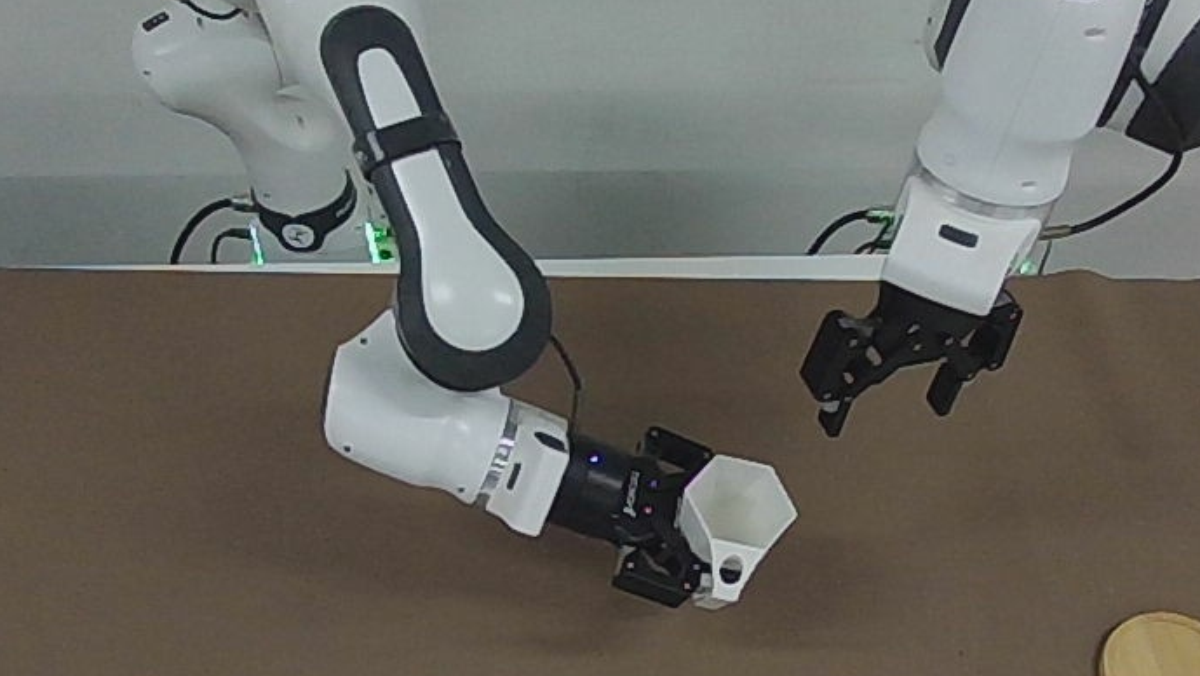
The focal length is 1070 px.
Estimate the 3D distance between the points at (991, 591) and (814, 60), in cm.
106.2
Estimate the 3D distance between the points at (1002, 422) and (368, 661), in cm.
68.4
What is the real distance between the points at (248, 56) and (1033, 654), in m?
0.957
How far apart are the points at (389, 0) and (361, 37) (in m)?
0.046
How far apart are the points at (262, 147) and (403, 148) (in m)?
0.578
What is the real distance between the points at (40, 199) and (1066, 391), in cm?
172.1
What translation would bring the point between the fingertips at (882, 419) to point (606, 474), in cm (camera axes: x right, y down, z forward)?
-20.2, 4.1, 2.0
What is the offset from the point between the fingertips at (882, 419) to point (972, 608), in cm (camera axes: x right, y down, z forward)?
13.3, 16.4, 21.1
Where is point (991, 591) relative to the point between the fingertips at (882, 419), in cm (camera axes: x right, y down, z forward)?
15.4, 14.9, 22.2
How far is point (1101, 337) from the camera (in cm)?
118.1
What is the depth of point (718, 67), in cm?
172.7
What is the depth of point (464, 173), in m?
0.693
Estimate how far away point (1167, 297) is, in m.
1.238
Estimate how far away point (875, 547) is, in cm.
103.5
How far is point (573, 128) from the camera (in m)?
1.817
